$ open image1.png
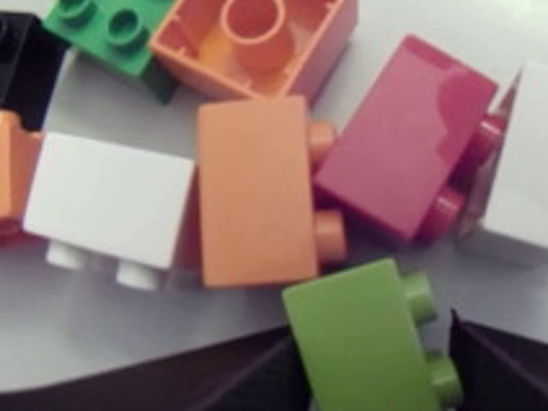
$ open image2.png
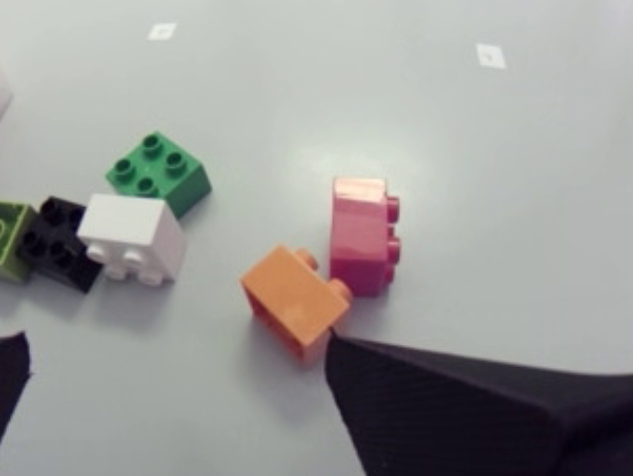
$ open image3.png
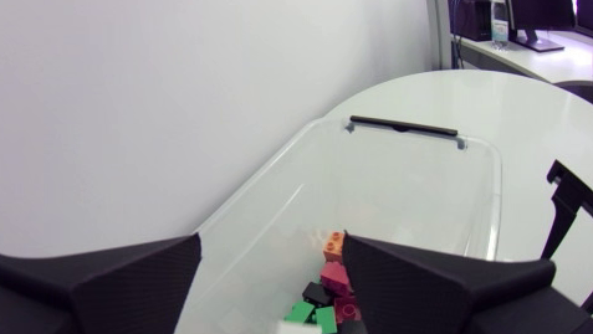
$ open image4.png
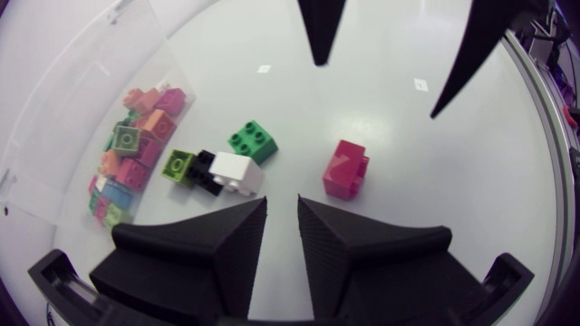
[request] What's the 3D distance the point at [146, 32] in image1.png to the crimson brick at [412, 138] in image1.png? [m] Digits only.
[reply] 0.061
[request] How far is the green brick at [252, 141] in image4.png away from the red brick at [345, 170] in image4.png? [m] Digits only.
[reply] 0.084
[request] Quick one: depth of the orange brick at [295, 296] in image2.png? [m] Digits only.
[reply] 0.148
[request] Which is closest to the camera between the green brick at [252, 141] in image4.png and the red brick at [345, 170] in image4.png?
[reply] red brick
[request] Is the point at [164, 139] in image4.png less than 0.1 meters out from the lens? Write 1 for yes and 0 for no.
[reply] 0
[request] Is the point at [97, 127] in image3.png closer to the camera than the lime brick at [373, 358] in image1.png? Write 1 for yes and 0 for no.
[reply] 0
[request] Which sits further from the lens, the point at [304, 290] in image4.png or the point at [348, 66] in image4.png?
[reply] point at [348, 66] in image4.png
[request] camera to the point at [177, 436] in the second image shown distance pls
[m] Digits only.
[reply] 0.156
